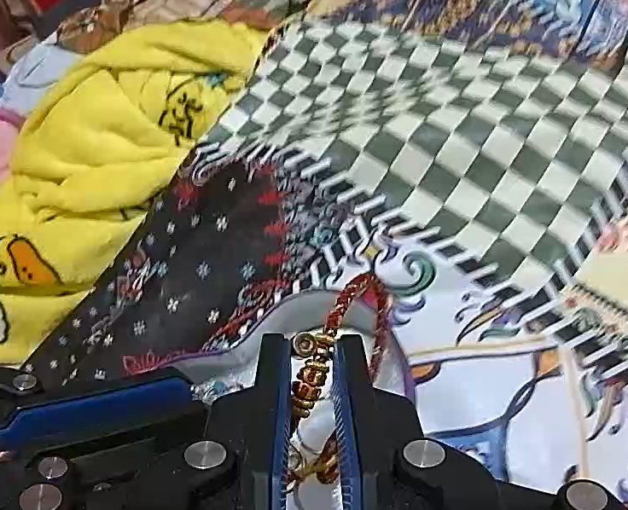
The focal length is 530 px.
which of the point at [83, 227] and the point at [568, 97] does the camera see from farther away
Answer: Probably the point at [83, 227].
The point at [450, 52] and the point at [578, 211]: which is further from the camera?
Answer: Looks like the point at [450, 52].
Between the point at [118, 16] and the point at [247, 95], which is at greater depth?
Answer: The point at [118, 16] lies farther out.
In the actual world, the point at [568, 97] is how far from the point at [578, 211]? Report lengths in m. Round it.
Answer: 0.06 m or so.
